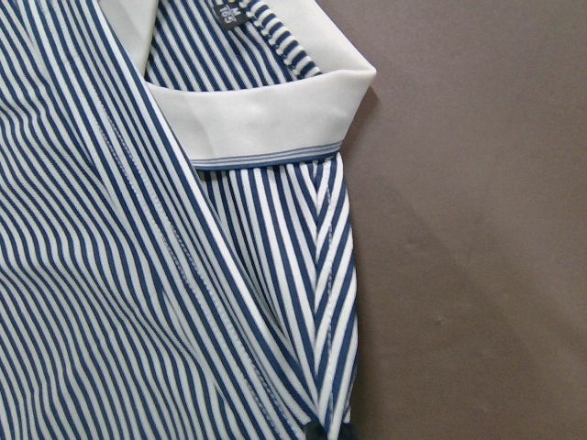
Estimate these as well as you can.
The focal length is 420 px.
How far off is the spot at pixel [39, 51] from whoever took this picture?
Answer: 0.239m
What's the z-distance of the spot at pixel [556, 24] from the camera?
Answer: 0.192m
What's the depth of the spot at pixel [482, 425] in this frame?
Answer: 0.183m
Work out how far the spot at pixel [88, 173] is from the camera's viewpoint.
Answer: 0.220m
Is the spot at pixel [315, 250] out past 0.1m from the camera?
Answer: yes
Judge whether the spot at pixel [219, 344] lies more than 0.34m away from the camera.
Answer: no
